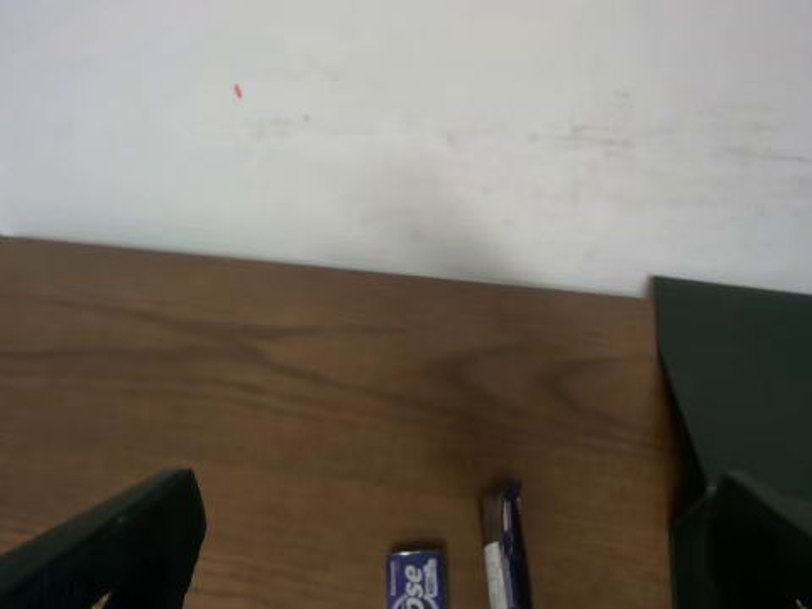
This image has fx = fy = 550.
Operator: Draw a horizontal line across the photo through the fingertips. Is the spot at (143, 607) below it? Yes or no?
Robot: yes
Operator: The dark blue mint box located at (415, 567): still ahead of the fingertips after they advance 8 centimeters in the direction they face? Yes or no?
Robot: yes
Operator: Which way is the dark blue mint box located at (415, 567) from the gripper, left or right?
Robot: left
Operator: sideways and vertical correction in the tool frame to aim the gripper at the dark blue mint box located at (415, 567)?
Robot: left by 2.3 centimeters; down by 24.4 centimeters
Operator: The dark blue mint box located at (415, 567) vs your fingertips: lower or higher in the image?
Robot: lower
